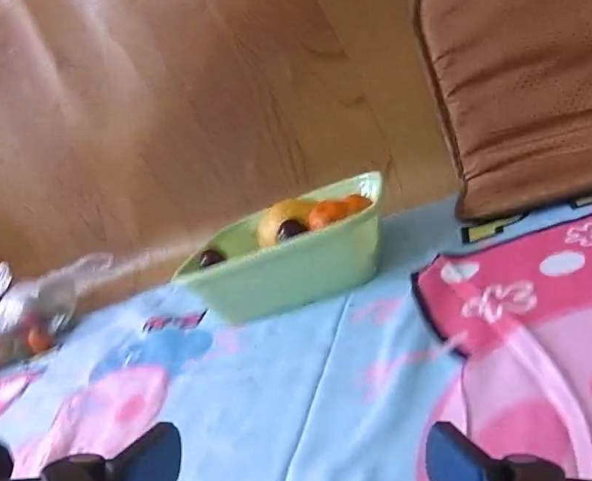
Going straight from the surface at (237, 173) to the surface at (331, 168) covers 11.0 cm.
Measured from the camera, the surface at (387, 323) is 32.9 cm away.
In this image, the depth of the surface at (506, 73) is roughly 49.9 cm.
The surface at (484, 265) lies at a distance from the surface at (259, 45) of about 34.5 cm.
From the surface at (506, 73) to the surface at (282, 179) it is 27.5 cm.
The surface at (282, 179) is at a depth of 62.9 cm.
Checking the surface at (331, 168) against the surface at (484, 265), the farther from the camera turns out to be the surface at (331, 168).
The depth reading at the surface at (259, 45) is 55.7 cm.
